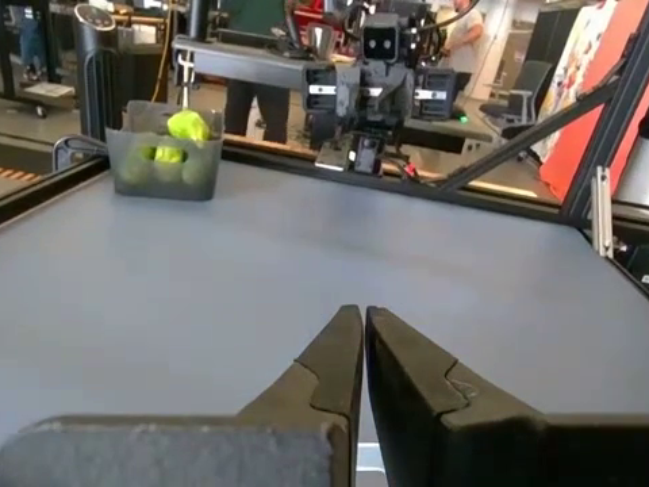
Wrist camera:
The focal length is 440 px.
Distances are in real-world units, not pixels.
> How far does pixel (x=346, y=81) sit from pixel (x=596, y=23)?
4337 mm.
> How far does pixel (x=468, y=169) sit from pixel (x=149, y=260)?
535 mm.
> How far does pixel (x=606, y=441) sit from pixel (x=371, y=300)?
396 mm.
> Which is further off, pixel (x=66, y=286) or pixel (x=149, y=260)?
Pixel (x=149, y=260).
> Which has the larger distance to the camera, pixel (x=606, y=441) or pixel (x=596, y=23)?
Pixel (x=596, y=23).
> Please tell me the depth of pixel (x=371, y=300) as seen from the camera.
428 mm.
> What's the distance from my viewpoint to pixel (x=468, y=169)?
736 mm.
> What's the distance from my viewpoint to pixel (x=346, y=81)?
536 mm.
